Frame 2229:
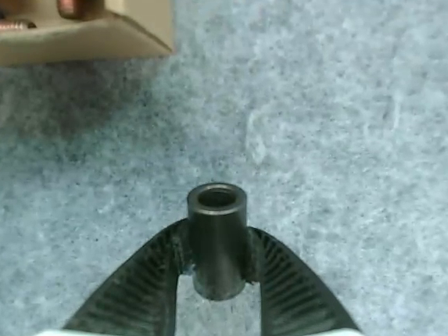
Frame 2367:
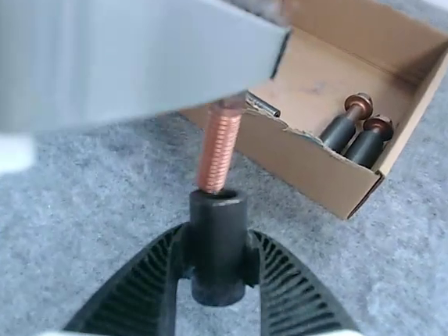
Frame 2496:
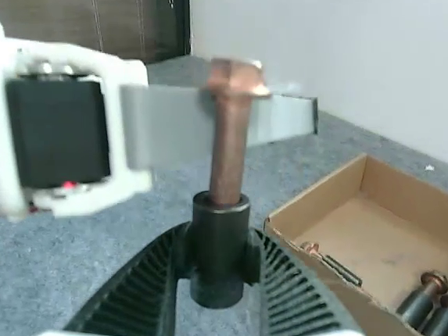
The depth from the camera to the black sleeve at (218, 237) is 11.0 centimeters.
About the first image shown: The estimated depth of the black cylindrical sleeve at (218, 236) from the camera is 10.8 centimeters.
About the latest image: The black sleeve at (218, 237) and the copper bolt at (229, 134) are 3.2 centimeters apart.
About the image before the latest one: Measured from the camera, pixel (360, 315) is 18.1 centimeters away.
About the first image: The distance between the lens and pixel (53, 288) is 16.2 centimeters.
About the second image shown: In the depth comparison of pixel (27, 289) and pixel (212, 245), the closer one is pixel (212, 245).
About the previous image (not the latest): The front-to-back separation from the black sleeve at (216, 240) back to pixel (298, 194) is 11.1 centimeters.
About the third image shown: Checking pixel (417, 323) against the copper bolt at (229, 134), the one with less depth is the copper bolt at (229, 134).
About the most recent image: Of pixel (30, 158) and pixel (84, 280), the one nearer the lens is pixel (30, 158).
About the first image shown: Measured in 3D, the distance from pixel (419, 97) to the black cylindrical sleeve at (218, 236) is 9.2 centimeters.
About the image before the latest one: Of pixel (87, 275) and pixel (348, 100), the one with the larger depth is pixel (348, 100).
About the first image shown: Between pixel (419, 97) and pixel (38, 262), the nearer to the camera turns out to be pixel (419, 97).
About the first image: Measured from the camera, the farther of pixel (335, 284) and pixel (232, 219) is pixel (335, 284).
